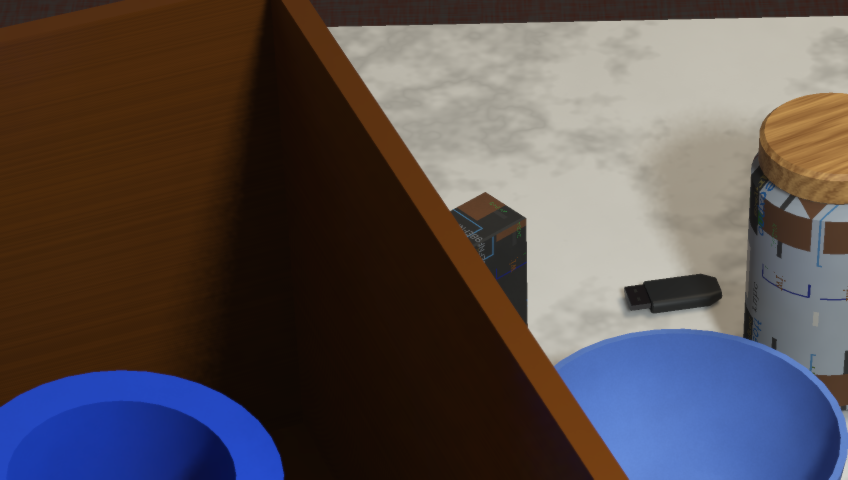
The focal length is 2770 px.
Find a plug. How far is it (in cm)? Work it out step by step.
Position in the image: (674, 293)
Edges: (626, 300), (719, 287)
Size in pixels = √((719 − 626)² + (300 − 287)²) = 94 px
Physical size ≈ 4.2 cm
Distance from the camera = focal length × physical size ÷ size in pixels = 2770 × 4.2 ÷ 94 = 123.8 cm
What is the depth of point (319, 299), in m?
1.083
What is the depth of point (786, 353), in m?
1.145
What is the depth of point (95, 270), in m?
1.082
